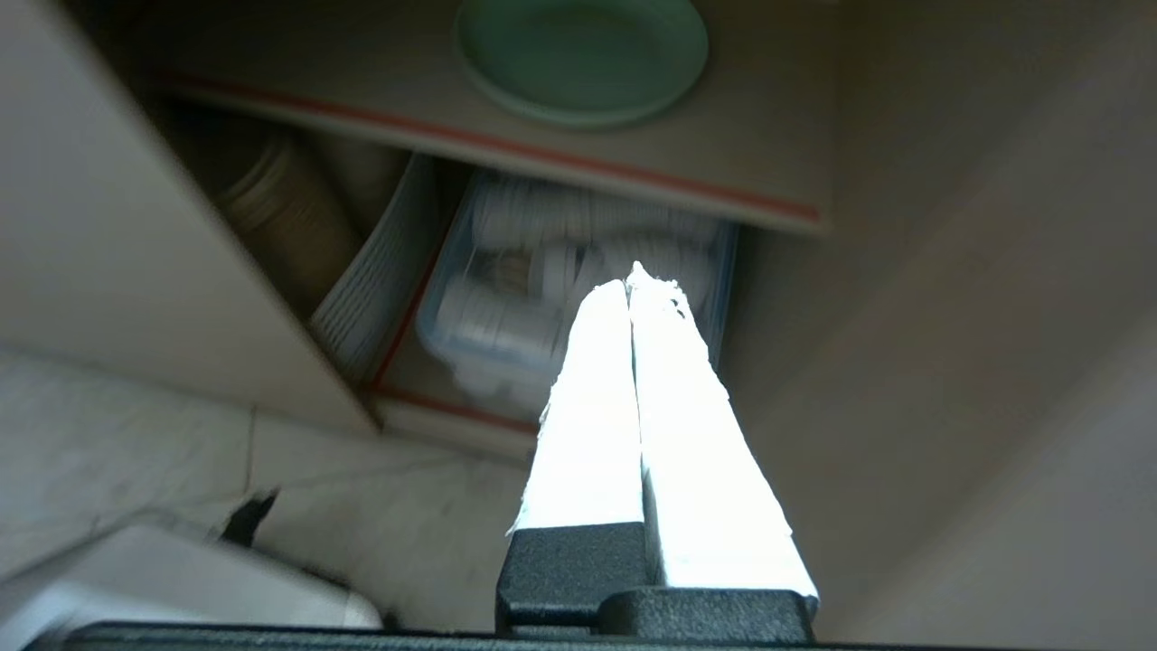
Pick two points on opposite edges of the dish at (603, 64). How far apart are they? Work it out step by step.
Physical size ≈ 18.5 cm
Opposite edges: (467, 64), (705, 64)
Apparent size = 705 - 467 = 238 px
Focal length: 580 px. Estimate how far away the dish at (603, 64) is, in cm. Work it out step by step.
Distance from the camera = focal length * physical size / apparent size = 580 * 18.5 / 238 = 45.1 cm
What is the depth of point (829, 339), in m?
0.349
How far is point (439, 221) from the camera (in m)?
0.865
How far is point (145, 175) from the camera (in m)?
0.324
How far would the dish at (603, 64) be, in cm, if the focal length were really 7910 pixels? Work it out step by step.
Distance from the camera = focal length * physical size / apparent size = 7910 * 18.5 / 238 = 614.9 cm
